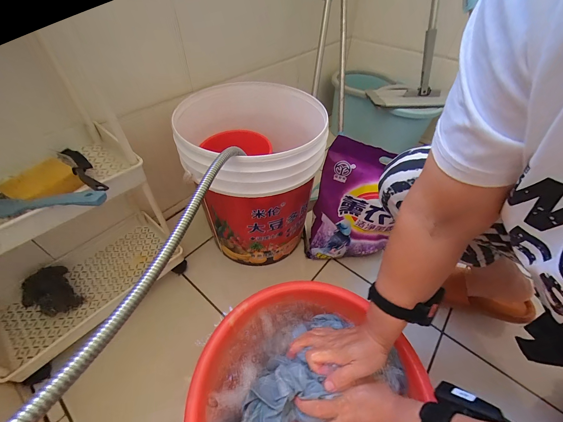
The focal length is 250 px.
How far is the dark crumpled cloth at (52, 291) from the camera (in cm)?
52.3
